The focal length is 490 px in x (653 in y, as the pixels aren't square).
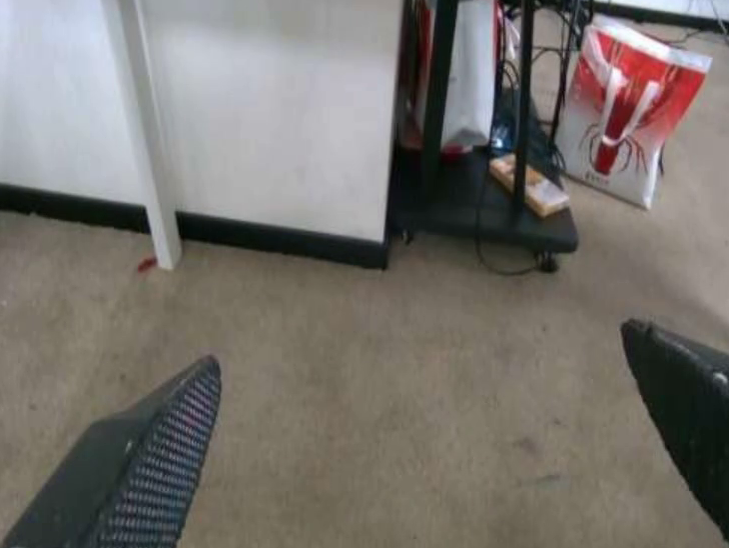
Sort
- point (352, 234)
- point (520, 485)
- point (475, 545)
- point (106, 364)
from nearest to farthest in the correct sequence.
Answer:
point (475, 545) < point (520, 485) < point (106, 364) < point (352, 234)

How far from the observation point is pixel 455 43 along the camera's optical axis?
1021mm

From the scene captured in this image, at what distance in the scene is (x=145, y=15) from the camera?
33.37 inches

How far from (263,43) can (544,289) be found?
0.667m

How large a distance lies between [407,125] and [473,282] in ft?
1.205

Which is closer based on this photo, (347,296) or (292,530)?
(292,530)

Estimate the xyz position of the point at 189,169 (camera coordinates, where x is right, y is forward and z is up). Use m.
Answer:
(-0.342, 0.975, 0.152)

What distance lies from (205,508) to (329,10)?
1.985 ft

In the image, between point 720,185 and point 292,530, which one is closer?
point 292,530

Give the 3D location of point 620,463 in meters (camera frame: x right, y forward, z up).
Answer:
(0.411, 0.747, -0.227)

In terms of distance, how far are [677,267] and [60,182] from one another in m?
1.381

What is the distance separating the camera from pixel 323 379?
819mm

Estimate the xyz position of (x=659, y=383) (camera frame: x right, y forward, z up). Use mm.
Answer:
(62, 99, -17)

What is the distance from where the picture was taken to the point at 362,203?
96.9 cm

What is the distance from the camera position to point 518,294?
3.312 feet

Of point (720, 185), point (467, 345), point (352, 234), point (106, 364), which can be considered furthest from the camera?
point (720, 185)

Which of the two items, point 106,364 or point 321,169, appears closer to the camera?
point 106,364

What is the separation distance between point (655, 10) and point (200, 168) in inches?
106.62

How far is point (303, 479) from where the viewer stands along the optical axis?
69.3cm

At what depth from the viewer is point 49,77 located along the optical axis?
920 mm

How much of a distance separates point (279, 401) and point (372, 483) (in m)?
0.188

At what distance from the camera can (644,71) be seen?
3.893 ft

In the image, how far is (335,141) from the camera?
916 millimetres
